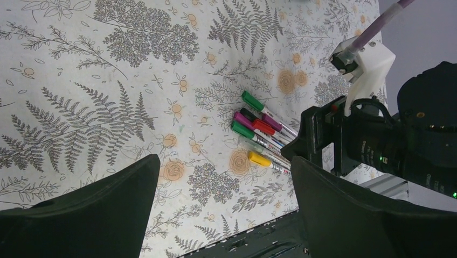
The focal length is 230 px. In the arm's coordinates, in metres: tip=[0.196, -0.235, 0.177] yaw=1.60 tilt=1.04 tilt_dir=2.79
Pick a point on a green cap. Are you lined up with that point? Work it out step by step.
Green cap: pixel (249, 99)
Spot straight below the gripper: (156, 152)
Offset right in the image ~ 0.138 m
Offset up in the image ~ 0.080 m
Image right, in the arm's axes = (cos(yaw), sin(yaw)) = (cos(1.60), sin(1.60)) = (-0.029, 1.000)
Image up, in the arm's axes = (-sin(yaw), cos(yaw)) = (-1.000, -0.029)
Move = offset right * image right + offset up * image up = 0.138 * (-0.029, 1.000) + 0.080 * (-1.000, -0.029) = (-0.084, 0.136) m
New position = tip + move = (0.196, -0.235) + (-0.084, 0.136) = (0.112, -0.099) m
Length of the move = sqrt((-0.084)**2 + 0.136**2) = 0.160 m
Lined up (within 0.02 m)? 0.160 >= 0.02, so no
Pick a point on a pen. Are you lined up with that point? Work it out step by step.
Pen: pixel (257, 159)
Spot straight below the gripper: (156, 152)
Offset right in the image ~ 0.156 m
Offset up in the image ~ -0.014 m
Image right, in the arm's axes = (cos(yaw), sin(yaw)) = (cos(1.60), sin(1.60)) = (-0.029, 1.000)
Image up, in the arm's axes = (-sin(yaw), cos(yaw)) = (-1.000, -0.029)
Move = offset right * image right + offset up * image up = 0.156 * (-0.029, 1.000) + (-0.014) * (-1.000, -0.029) = (0.009, 0.156) m
New position = tip + move = (0.196, -0.235) + (0.009, 0.156) = (0.205, -0.079) m
Length of the move = sqrt(0.009**2 + 0.156**2) = 0.156 m
Lined up (within 0.02 m)? 0.156 >= 0.02, so no
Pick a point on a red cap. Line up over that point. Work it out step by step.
Red cap: pixel (259, 124)
Spot straight below the gripper: (156, 152)
Offset right in the image ~ 0.148 m
Offset up in the image ~ 0.041 m
Image right, in the arm's axes = (cos(yaw), sin(yaw)) = (cos(1.60), sin(1.60)) = (-0.029, 1.000)
Image up, in the arm's axes = (-sin(yaw), cos(yaw)) = (-1.000, -0.029)
Move = offset right * image right + offset up * image up = 0.148 * (-0.029, 1.000) + 0.041 * (-1.000, -0.029) = (-0.045, 0.147) m
New position = tip + move = (0.196, -0.235) + (-0.045, 0.147) = (0.151, -0.088) m
Length of the move = sqrt((-0.045)**2 + 0.147**2) = 0.154 m
Lined up to begin with (within 0.02 m)? 0.154 >= 0.02, so no
